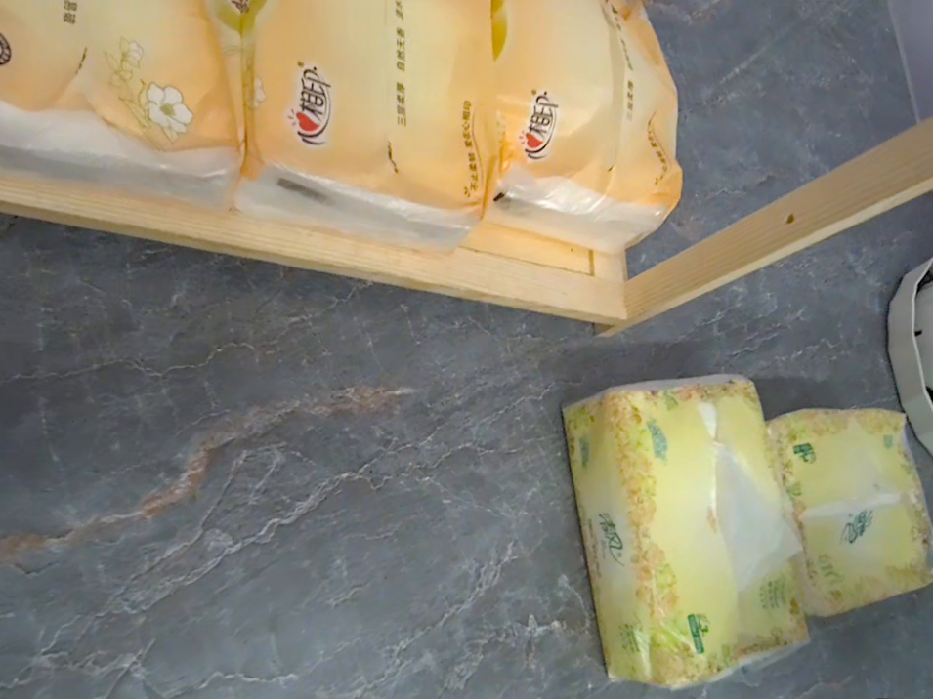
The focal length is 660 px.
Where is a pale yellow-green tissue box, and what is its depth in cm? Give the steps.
Pixel: (688, 528)
Edges: (585, 548), (789, 513)
Apparent span = sqrt((789 - 585)**2 + (548 - 513)**2) = 207 px
Actual span ~ 10.0 cm
Distance = focal length * actual span / apparent span = 660 * 10.0 / 207 = 31.9 cm
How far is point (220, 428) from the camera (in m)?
0.26
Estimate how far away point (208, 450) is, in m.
0.25
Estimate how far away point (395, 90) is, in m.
0.25
